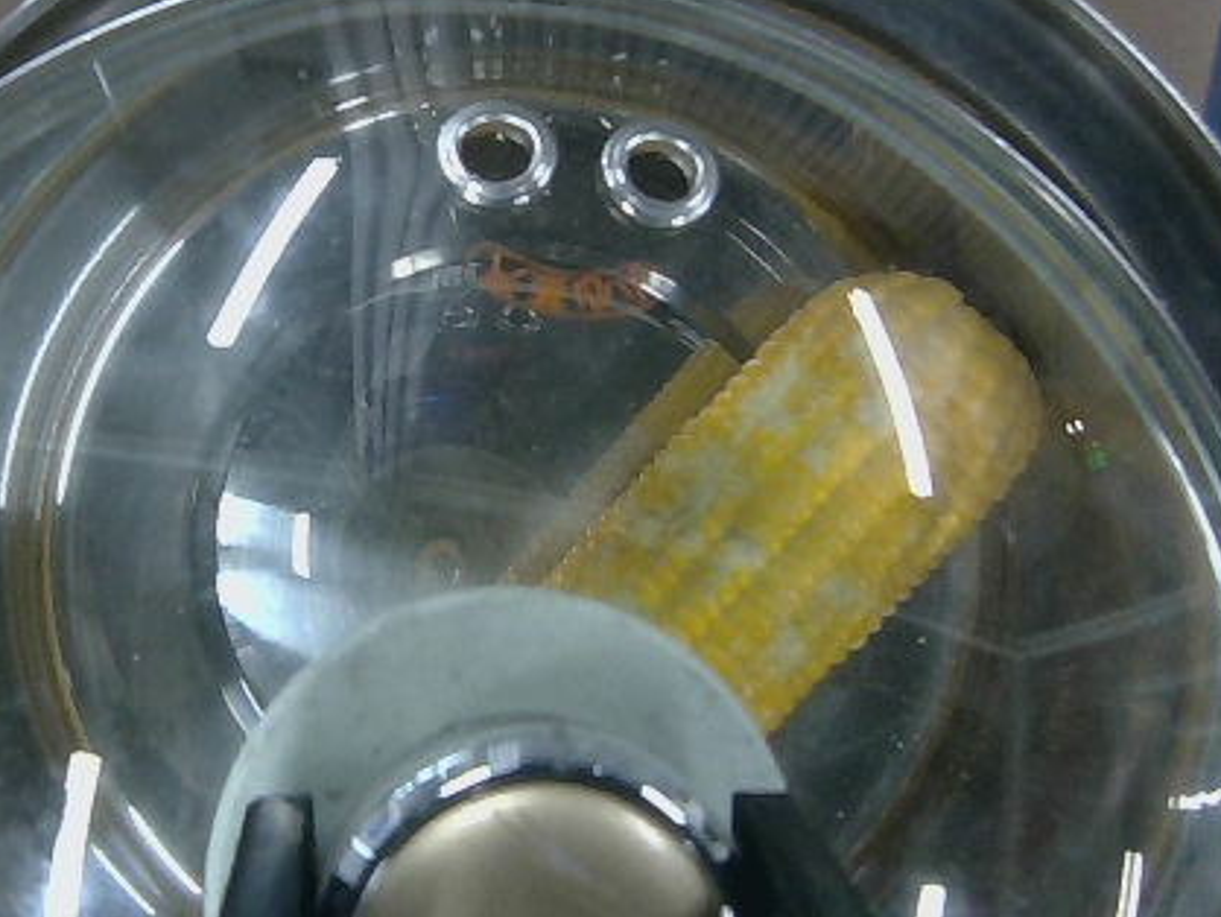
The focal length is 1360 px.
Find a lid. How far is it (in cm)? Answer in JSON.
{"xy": [340, 290], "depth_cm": 25.8}
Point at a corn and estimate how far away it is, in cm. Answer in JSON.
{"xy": [845, 459], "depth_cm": 24.8}
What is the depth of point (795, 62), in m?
0.21
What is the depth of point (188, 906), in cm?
25.7
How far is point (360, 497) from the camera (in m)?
0.28
